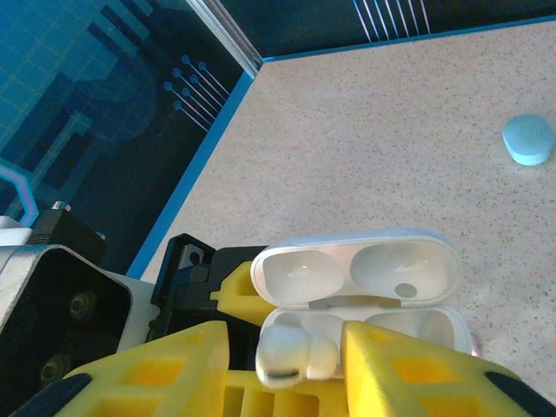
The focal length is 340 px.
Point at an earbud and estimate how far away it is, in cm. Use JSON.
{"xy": [292, 355], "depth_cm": 9.1}
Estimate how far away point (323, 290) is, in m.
0.100
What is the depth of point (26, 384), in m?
0.081
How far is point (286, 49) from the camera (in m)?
0.776
